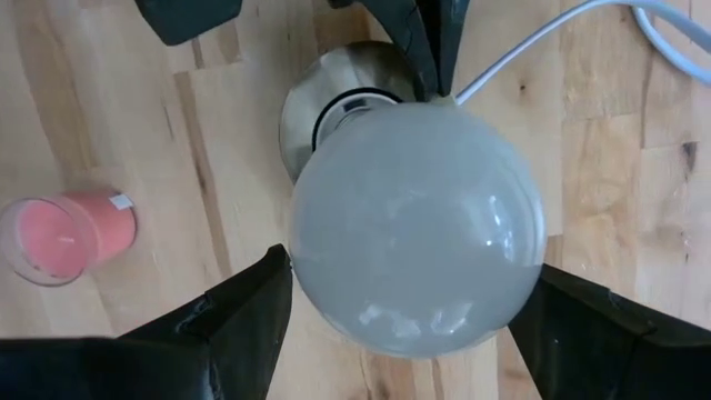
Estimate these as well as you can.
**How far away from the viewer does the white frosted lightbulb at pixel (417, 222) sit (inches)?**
3.0 in or so.

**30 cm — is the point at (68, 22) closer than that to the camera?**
Yes

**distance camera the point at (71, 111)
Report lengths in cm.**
21.7 cm from the camera.

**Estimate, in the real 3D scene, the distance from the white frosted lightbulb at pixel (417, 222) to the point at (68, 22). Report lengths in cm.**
Looks like 24.6 cm.

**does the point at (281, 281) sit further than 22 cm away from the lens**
No

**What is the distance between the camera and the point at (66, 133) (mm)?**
Somewhere near 220 mm.

